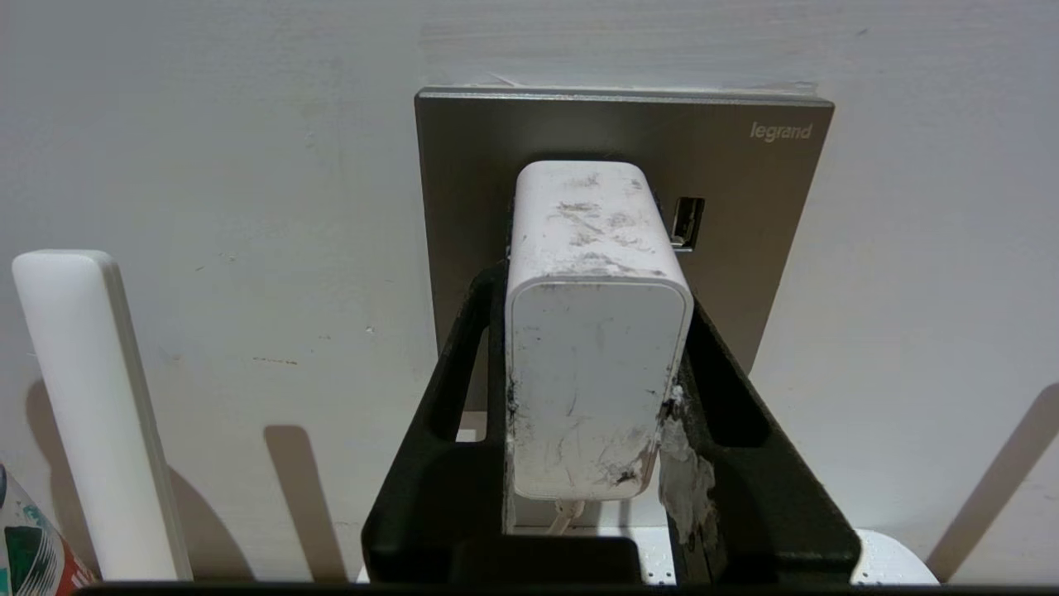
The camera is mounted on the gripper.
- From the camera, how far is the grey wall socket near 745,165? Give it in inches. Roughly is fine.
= 5
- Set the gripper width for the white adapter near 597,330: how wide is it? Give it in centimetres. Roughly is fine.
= 3
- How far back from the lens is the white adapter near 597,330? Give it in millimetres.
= 90
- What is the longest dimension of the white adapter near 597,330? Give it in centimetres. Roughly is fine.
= 7
